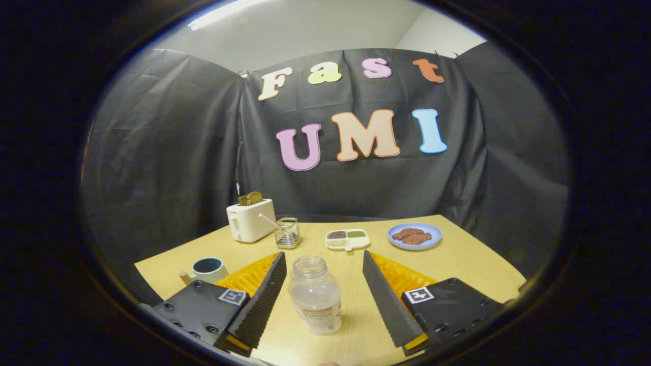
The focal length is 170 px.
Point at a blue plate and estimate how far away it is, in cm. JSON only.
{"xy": [430, 229], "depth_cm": 50.4}
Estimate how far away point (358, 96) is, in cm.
83.1
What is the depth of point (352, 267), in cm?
39.5
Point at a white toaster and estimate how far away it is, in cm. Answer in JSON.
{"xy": [249, 227], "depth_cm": 57.3}
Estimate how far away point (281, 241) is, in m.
0.521
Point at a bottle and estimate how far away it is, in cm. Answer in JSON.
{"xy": [315, 295], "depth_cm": 15.0}
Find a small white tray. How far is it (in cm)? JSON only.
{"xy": [356, 243], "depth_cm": 51.5}
